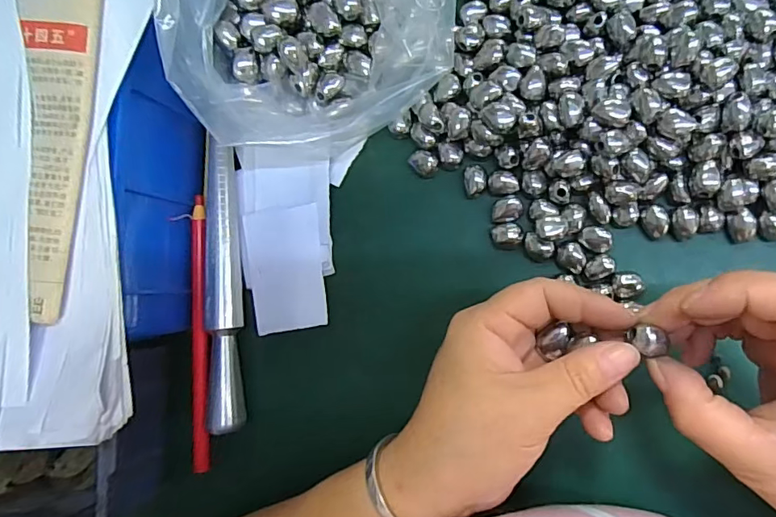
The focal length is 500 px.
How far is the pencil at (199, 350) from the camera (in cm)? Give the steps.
Edges: (197, 194), (201, 474)
True span across the line of sight ~ 17.2 cm
Span in pixels = sqrt((201 - 197)**2 + (474 - 194)**2) = 280 px
Depth = focal length * true span / span in pixels = 500 * 17.2 / 280 = 30.7 cm
